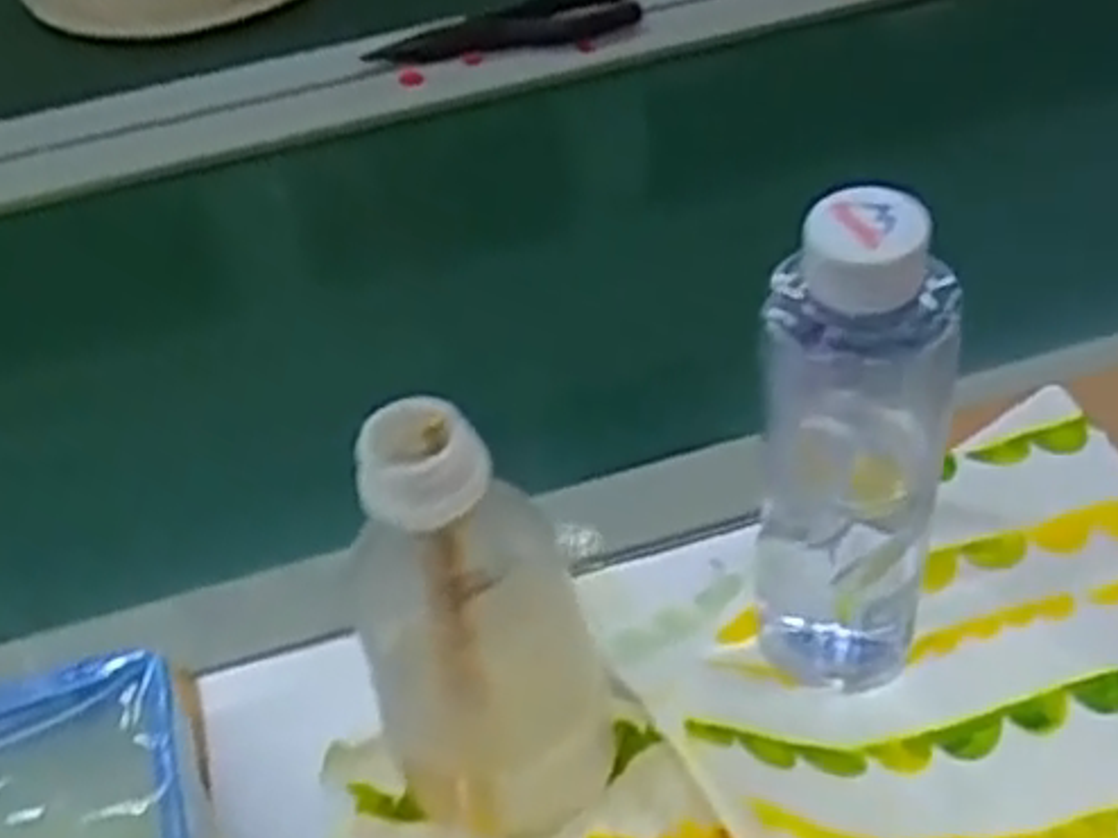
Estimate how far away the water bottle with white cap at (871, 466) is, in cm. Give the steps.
Endpoints: (864, 185), (855, 688)
Actual size ≈ 15.5 cm
Apparent size = √((864 − 855)² + (688 − 185)²) = 503 px
Focal length ≈ 1360 px
Distance from the camera = focal length × actual size ÷ apparent size = 1360 × 15.5 ÷ 503 = 41.9 cm
